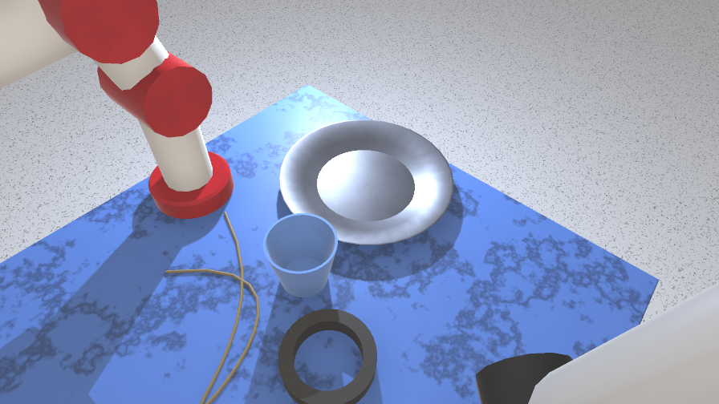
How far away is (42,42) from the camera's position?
380 millimetres

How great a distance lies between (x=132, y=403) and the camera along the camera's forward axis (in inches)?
17.36

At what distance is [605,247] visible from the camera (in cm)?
139.0

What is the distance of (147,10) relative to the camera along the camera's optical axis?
401 millimetres

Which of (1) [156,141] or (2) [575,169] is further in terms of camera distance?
(2) [575,169]

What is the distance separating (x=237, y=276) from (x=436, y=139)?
1310 millimetres

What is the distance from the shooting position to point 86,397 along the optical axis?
1.454 feet

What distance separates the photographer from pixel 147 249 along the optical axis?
22.26 inches

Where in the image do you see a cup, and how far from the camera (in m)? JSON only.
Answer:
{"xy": [301, 252], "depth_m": 0.556}

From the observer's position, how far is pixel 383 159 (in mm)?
693

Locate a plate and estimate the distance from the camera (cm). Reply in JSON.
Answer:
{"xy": [367, 180], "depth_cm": 65.9}

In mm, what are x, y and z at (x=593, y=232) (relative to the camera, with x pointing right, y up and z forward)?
(784, -104, 1428)

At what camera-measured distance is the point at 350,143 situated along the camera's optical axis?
709mm

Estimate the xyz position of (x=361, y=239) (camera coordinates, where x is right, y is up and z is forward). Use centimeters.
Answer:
(0.3, -5.0, 56.6)

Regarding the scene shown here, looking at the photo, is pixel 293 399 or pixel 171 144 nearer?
pixel 293 399

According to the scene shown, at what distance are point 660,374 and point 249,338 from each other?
1.317 feet

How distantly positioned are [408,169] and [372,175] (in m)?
0.059

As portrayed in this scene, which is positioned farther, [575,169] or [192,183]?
[575,169]

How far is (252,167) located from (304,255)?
19.6cm
